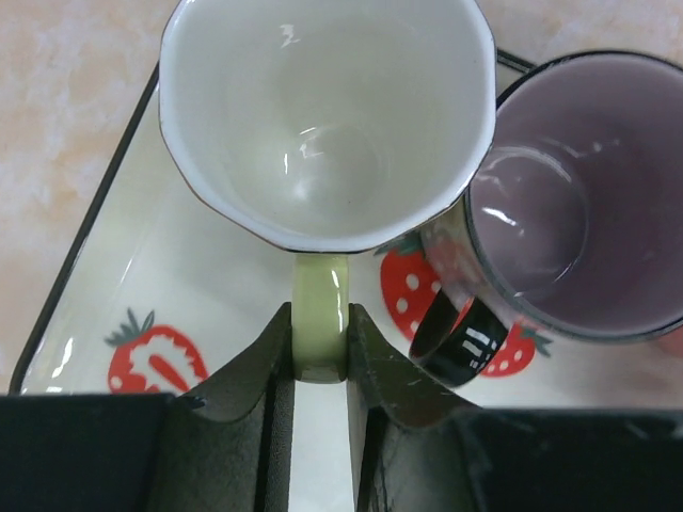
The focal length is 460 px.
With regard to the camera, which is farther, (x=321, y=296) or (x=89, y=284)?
(x=89, y=284)

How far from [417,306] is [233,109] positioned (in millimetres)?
140

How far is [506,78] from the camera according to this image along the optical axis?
227 mm

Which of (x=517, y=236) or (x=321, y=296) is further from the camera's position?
(x=517, y=236)

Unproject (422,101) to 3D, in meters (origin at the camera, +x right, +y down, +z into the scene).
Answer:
(0.021, -0.040, 0.121)

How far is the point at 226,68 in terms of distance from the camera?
4.31 inches

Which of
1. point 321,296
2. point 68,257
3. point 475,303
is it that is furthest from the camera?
point 68,257

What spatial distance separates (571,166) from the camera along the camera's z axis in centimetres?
21.4

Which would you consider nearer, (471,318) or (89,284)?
(471,318)

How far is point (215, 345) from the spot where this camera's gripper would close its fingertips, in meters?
0.092

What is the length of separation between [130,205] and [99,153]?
0.110 feet

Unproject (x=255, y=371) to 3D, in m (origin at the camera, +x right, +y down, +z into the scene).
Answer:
(-0.017, 0.023, 0.090)

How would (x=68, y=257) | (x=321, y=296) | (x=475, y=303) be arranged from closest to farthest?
1. (x=321, y=296)
2. (x=475, y=303)
3. (x=68, y=257)

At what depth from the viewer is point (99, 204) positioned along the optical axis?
21.4 cm

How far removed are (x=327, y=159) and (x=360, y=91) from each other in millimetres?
22

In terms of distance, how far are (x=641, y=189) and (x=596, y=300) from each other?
0.047 meters

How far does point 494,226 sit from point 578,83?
0.081 metres

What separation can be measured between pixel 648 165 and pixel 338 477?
0.608 feet

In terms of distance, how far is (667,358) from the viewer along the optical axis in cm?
22.6

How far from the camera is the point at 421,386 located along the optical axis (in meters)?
0.083

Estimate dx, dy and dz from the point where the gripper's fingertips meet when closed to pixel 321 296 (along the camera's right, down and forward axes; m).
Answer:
(0.001, -0.009, -0.027)

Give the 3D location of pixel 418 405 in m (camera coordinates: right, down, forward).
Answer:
(0.012, 0.023, 0.073)

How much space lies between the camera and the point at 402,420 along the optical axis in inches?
2.51

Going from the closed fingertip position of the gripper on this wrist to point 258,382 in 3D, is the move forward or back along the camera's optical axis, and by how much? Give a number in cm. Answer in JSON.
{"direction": "back", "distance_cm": 6.5}

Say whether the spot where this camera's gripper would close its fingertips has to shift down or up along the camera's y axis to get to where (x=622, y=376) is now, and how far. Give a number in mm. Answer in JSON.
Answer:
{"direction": "down", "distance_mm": 38}

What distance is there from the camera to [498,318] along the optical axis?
5.84 inches

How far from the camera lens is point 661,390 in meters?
0.225
